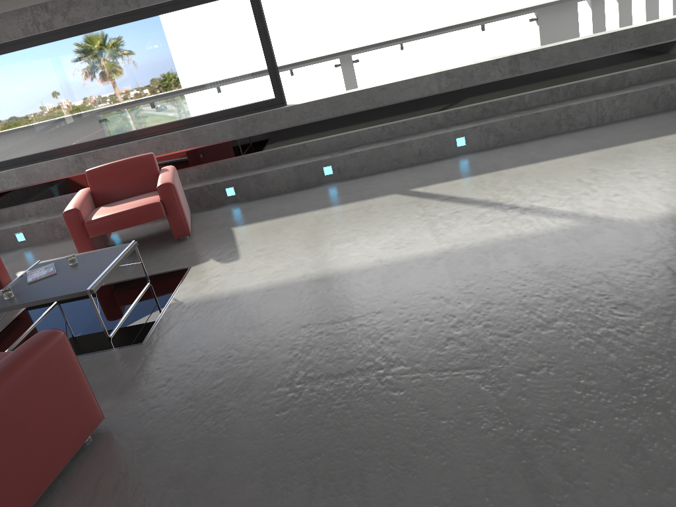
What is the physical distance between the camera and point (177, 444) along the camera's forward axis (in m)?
3.10

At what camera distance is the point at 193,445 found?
306cm

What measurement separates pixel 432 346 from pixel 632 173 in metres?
3.06

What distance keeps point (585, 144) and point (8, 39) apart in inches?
271

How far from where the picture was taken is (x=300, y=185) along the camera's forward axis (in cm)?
734

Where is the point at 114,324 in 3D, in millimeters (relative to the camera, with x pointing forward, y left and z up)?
(4754, 1815, -576)

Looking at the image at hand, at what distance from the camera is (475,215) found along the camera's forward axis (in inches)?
204

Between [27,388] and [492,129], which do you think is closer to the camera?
[27,388]

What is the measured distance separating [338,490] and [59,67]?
6.88 meters

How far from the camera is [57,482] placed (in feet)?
9.97

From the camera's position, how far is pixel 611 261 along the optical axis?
387 centimetres

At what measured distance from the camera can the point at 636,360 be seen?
114 inches

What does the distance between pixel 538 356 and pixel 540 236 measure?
1.59 meters

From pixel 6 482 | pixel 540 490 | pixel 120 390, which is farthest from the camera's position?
pixel 120 390

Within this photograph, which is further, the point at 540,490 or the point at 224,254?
the point at 224,254

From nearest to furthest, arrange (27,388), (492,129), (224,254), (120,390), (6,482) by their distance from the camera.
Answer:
(6,482), (27,388), (120,390), (224,254), (492,129)

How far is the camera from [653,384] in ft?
8.92

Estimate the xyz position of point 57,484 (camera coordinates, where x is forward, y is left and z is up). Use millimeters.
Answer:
(3019, 1445, -1193)

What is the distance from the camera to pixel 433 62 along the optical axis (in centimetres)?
945

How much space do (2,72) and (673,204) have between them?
767 cm

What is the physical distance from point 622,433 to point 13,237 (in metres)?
7.60

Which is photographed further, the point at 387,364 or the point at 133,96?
the point at 133,96

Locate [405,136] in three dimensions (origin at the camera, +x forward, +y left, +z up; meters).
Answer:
(7.37, -0.85, 1.47)
